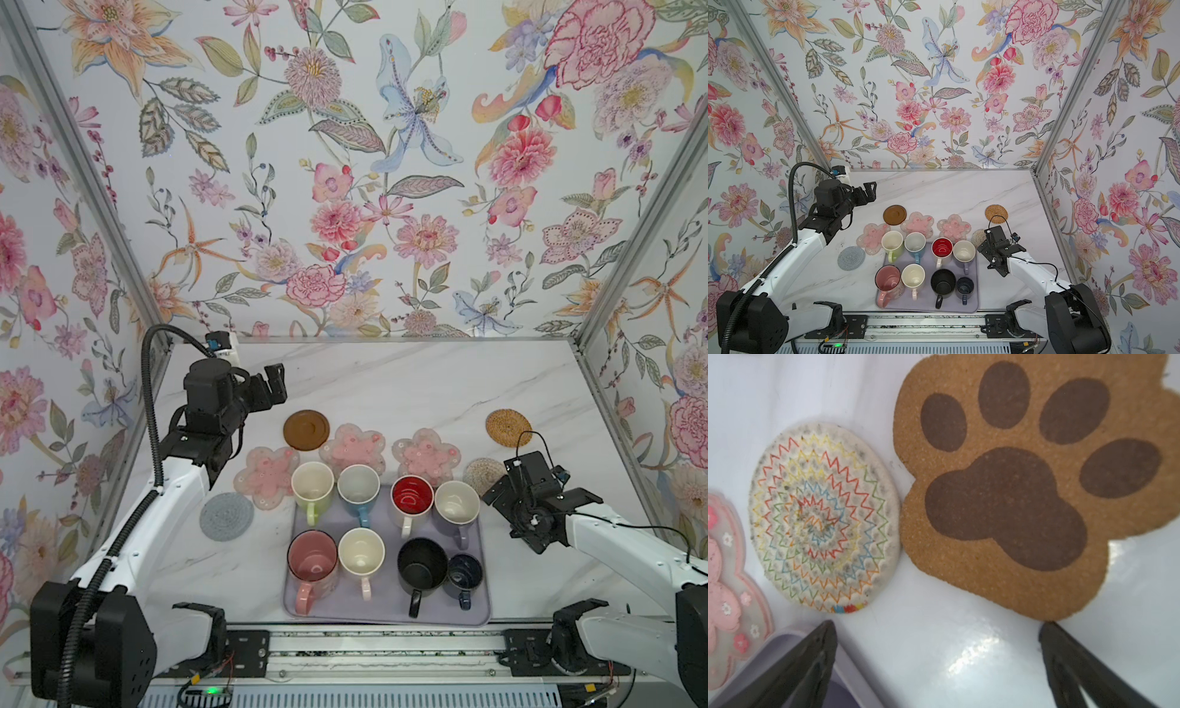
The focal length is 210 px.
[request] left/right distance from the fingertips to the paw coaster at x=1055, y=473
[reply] right: 5 cm
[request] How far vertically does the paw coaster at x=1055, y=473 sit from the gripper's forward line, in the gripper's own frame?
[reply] up: 6 cm
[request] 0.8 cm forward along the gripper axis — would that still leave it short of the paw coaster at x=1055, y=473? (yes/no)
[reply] yes
